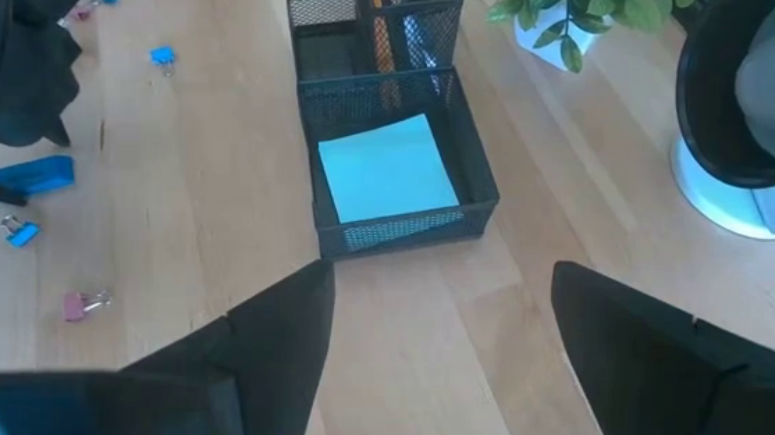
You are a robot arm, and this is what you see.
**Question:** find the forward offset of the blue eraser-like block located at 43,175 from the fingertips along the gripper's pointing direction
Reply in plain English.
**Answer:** The remaining forward travel before the fingers are even with the blue eraser-like block located at 43,175 is 18.9 cm.

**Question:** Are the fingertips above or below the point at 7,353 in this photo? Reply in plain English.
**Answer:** The fingertips appear above the point at 7,353 in the photo.

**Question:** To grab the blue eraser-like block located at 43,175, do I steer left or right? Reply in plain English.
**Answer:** In the photo, the blue eraser-like block located at 43,175 is found to the left of the gripper.

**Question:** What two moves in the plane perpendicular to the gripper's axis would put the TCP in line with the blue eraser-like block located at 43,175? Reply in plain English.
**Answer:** In the tool frame, pointing the fingers straight at the blue eraser-like block located at 43,175 calls for a shift of 25.1 cm left and 2.6 cm down.

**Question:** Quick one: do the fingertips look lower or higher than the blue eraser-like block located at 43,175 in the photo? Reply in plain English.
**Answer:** The fingertips are lower in the photo.

